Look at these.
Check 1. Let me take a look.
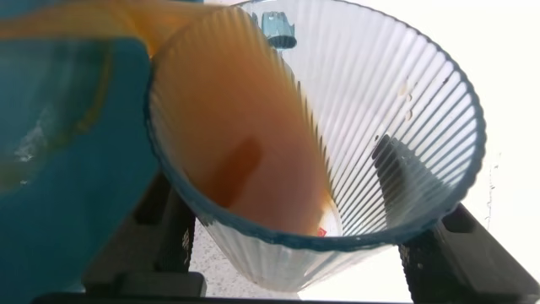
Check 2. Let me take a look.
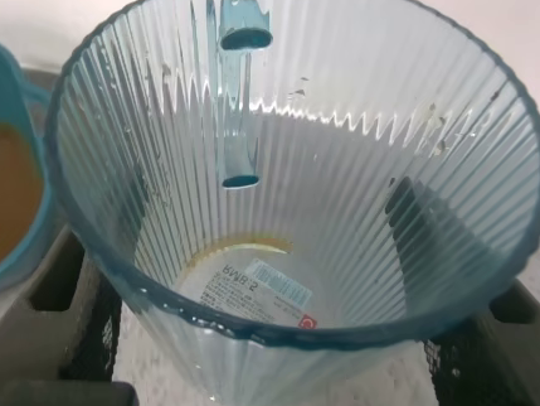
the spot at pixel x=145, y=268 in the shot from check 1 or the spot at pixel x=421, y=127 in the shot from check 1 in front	the spot at pixel x=145, y=268 in the shot from check 1
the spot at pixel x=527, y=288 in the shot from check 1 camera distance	2.5 inches
